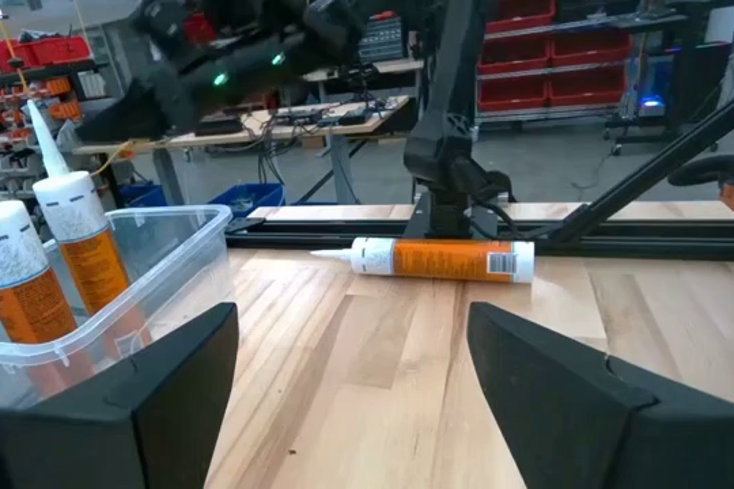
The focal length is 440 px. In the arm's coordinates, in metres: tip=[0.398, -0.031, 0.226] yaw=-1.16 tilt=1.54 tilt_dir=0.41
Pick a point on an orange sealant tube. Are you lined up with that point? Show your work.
Orange sealant tube: at (65, 194)
Going straight down, the gripper lands: below the picture
Gap right in the picture ≈ -0.235 m
Gap up in the picture ≈ 0.280 m
Picture right, in the arm's axes = (cos(yaw), sin(yaw)) = (cos(-1.16), sin(-1.16)) = (0.399, -0.917)
Picture up, in the arm's axes = (-sin(yaw), cos(yaw)) = (0.917, 0.399)
Move = gap right × picture right + gap up × picture up = -0.235 × (0.399, -0.917) + 0.280 × (0.917, 0.399) = (0.163, 0.327) m
New position = tip + move = (0.398, -0.031) + (0.163, 0.327) = (0.561, 0.296) m
Distance to move = √(0.163² + 0.327²) = 0.365 m
Lined up (within 0.02 m)? 0.365 ≥ 0.02, so no
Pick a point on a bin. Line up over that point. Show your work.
Bin: at (174, 299)
Going straight down, the gripper lands: below the picture
Gap right in the picture ≈ -0.145 m
Gap up in the picture ≈ 0.241 m
Picture right, in the arm's axes = (cos(yaw), sin(yaw)) = (cos(-1.16), sin(-1.16)) = (0.399, -0.917)
Picture up, in the arm's axes = (-sin(yaw), cos(yaw)) = (0.917, 0.399)
Move = gap right × picture right + gap up × picture up = -0.145 × (0.399, -0.917) + 0.241 × (0.917, 0.399) = (0.163, 0.229) m
New position = tip + move = (0.398, -0.031) + (0.163, 0.229) = (0.561, 0.198) m
Distance to move = √(0.163² + 0.229²) = 0.281 m
Lined up before moving (within 0.02 m)? 0.281 ≥ 0.02, so no
